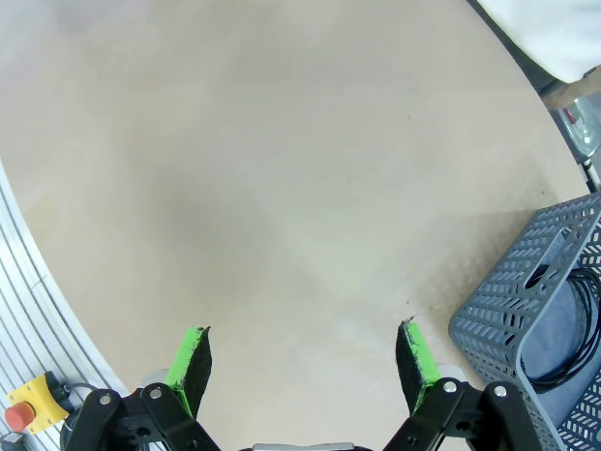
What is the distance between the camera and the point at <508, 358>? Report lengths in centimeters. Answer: The camera is 21.7 centimeters from the point at <508, 358>.
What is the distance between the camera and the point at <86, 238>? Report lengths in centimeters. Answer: The camera is 29.4 centimeters from the point at <86, 238>.
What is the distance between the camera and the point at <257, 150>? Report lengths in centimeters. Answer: The camera is 31.8 centimeters from the point at <257, 150>.
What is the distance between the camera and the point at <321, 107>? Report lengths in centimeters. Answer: The camera is 32.8 centimeters from the point at <321, 107>.
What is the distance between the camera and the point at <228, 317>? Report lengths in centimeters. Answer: The camera is 30.4 centimeters from the point at <228, 317>.
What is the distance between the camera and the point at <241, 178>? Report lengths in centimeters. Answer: The camera is 31.5 centimeters from the point at <241, 178>.
